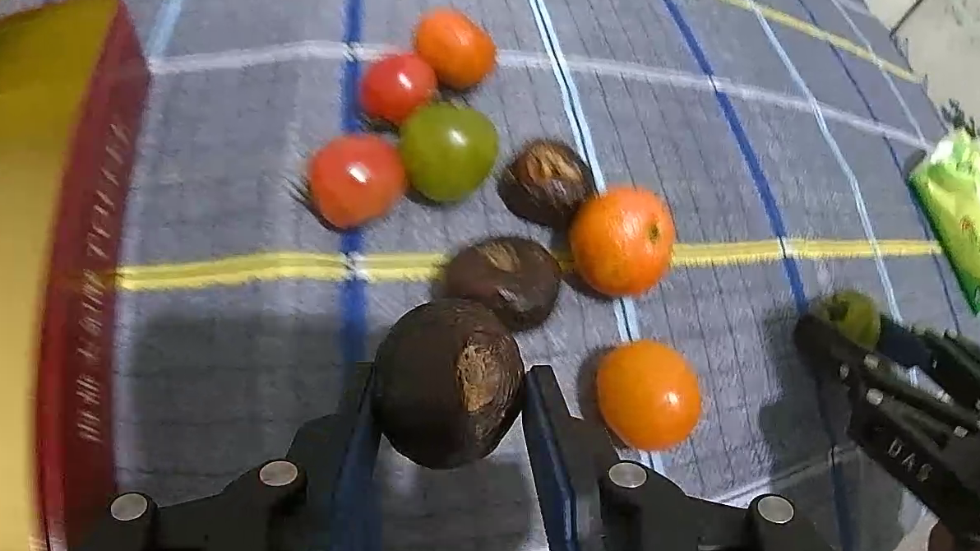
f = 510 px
How about the green tomato @ <450, 144>, does it exceed 5 centimeters across? Reply YES or NO.
NO

Looking at the picture, what's the actual width of the dark brown round fruit @ <450, 371>, in centimeters? Just the number.
3.2

For this image, determine the depth of the dark brown round fruit @ <450, 371>. In centimeters, please. Just the number.
10.2

what is distance of the green tomato @ <450, 144> to the camera
In centimeters, please. Just the number.
17.3

